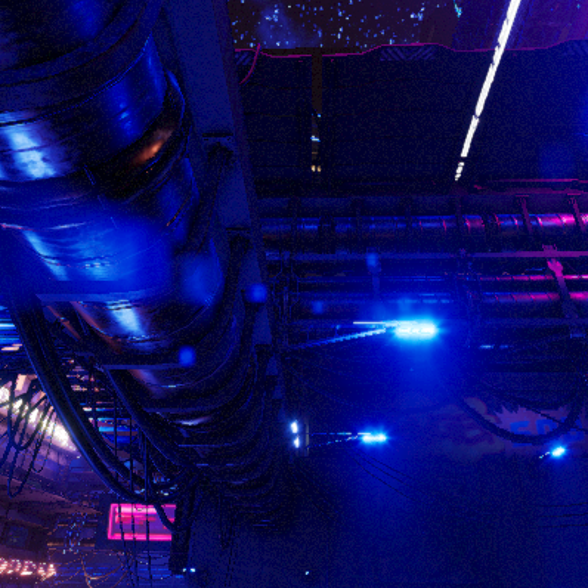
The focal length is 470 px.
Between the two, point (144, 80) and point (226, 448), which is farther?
point (226, 448)

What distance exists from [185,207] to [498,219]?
495 inches

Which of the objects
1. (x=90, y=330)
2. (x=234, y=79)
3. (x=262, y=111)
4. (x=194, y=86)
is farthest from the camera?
(x=262, y=111)

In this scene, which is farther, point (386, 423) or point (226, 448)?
point (386, 423)

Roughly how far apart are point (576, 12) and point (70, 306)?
37331 millimetres

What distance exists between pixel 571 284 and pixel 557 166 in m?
3.55

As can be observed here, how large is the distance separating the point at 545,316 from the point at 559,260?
5.80ft

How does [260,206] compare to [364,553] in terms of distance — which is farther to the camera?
[364,553]

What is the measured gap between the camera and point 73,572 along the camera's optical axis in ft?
187

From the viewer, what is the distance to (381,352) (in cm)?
1411

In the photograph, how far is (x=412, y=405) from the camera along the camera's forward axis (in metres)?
25.3

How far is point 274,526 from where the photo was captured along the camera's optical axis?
1937 centimetres

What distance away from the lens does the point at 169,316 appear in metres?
5.04

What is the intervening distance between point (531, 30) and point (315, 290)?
95.3ft

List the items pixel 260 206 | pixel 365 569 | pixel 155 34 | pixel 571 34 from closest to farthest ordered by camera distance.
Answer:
pixel 155 34 → pixel 260 206 → pixel 365 569 → pixel 571 34

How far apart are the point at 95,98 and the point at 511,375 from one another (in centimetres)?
2699

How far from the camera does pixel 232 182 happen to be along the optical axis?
221 inches

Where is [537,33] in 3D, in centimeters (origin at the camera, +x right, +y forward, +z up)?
(1611, 3166, 1729)

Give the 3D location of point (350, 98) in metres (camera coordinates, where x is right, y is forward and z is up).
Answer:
(1.49, 12.50, 5.14)

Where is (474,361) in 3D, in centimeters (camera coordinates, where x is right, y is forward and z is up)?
(529, 1381, -196)

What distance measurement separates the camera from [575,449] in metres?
23.8

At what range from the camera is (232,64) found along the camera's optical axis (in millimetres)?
4879

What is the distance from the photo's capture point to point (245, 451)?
9.94 meters
